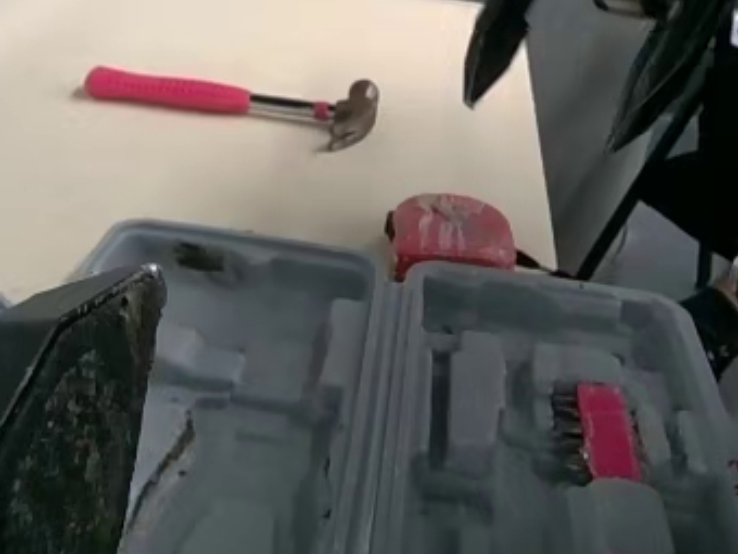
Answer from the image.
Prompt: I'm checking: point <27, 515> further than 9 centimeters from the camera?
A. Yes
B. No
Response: B

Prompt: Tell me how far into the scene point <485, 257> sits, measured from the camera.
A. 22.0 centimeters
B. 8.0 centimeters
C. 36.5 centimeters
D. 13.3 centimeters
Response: C

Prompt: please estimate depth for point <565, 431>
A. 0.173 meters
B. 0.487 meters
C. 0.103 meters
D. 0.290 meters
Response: D

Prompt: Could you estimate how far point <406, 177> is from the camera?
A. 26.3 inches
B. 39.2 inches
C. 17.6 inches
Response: C

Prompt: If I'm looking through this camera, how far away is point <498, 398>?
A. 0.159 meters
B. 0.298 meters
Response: B

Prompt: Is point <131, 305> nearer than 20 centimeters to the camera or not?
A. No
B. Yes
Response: B

